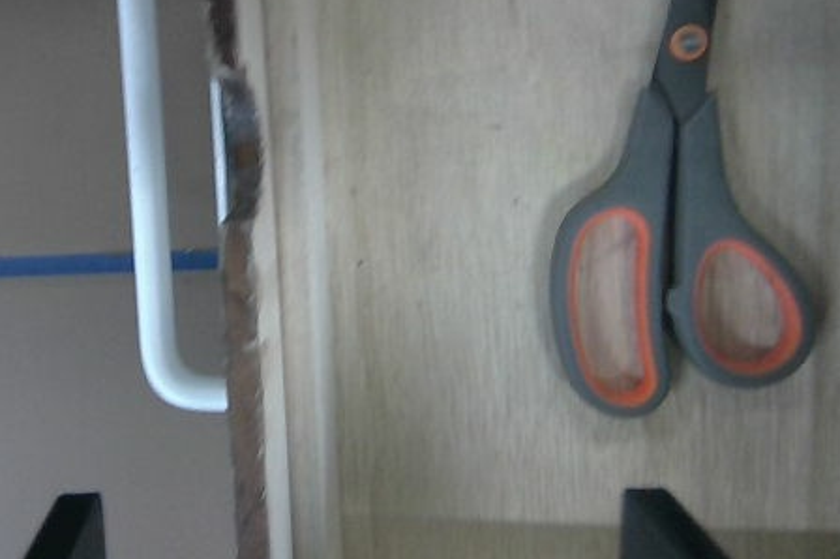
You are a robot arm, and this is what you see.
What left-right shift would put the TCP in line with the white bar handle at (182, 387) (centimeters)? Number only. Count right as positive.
-5
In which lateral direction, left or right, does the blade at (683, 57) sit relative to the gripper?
right
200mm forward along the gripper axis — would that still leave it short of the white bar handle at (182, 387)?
Nope.
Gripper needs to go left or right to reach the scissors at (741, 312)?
right
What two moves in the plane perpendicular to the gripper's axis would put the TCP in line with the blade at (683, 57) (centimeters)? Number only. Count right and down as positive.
[11, -9]
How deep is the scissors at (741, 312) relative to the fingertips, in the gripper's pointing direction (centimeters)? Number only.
12
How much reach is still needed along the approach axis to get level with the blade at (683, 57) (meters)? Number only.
0.12
